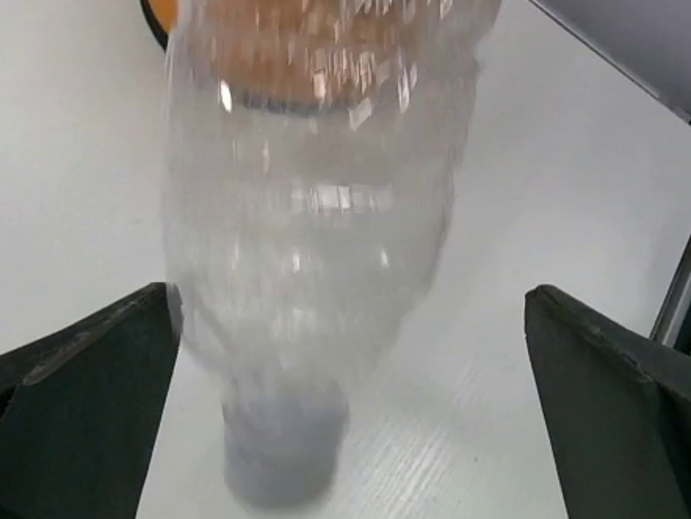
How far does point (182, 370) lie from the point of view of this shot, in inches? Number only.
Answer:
14.8
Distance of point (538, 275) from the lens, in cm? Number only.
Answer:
47.2
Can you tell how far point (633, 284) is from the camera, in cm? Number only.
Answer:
49.5
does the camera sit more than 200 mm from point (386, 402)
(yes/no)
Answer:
yes
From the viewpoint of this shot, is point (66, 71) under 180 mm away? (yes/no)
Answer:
no
